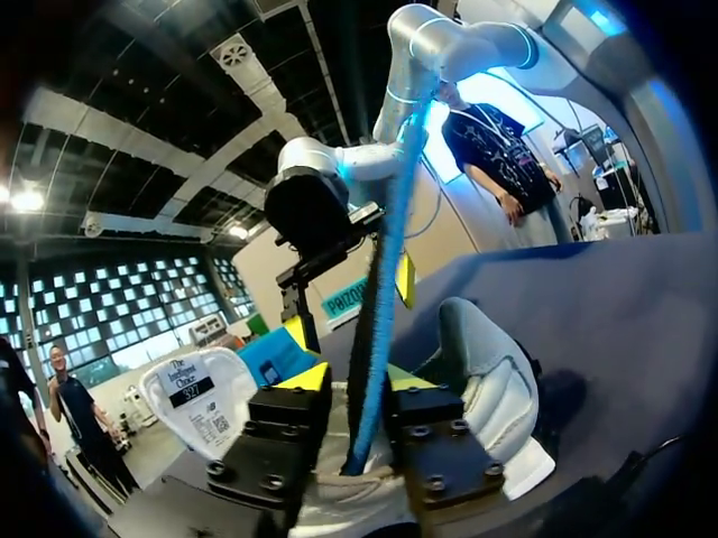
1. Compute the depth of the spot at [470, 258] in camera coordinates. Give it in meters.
0.78 meters.
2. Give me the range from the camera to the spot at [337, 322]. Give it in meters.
1.73 meters.
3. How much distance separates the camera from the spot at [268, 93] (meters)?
4.03 meters.
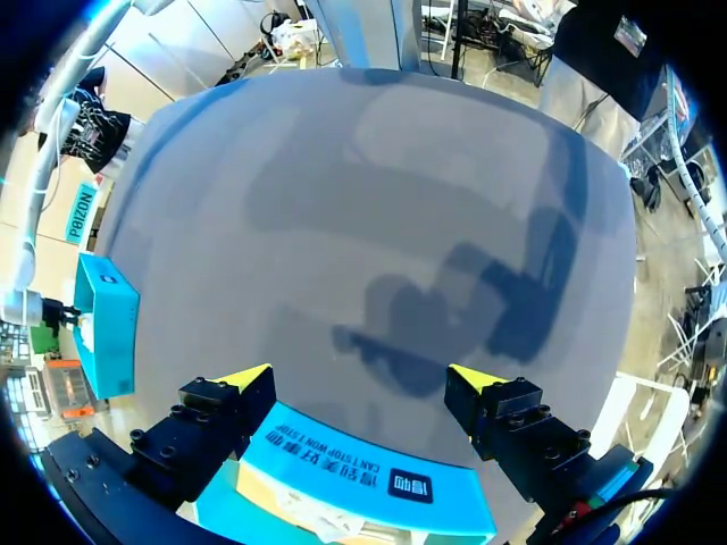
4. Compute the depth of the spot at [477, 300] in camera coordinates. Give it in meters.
0.28 meters.
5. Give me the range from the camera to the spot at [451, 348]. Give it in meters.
0.28 meters.
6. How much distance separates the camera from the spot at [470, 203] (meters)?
0.30 meters.
